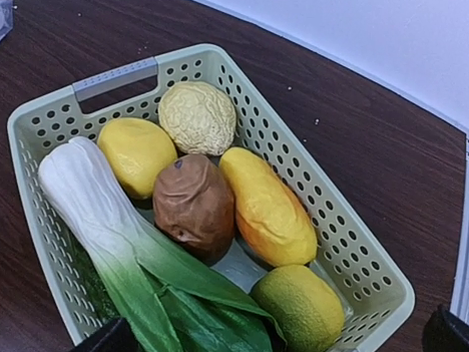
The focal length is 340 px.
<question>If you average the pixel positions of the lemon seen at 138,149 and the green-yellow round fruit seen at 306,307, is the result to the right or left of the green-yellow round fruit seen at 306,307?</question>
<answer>Left</answer>
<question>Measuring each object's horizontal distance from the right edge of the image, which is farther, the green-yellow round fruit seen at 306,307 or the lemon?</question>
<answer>The lemon</answer>
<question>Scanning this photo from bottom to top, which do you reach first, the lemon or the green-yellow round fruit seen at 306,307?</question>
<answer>The green-yellow round fruit</answer>
